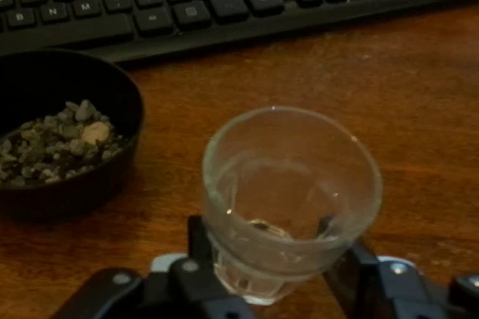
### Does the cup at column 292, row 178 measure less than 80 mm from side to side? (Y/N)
Y

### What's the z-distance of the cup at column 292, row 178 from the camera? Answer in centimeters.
16.8 cm

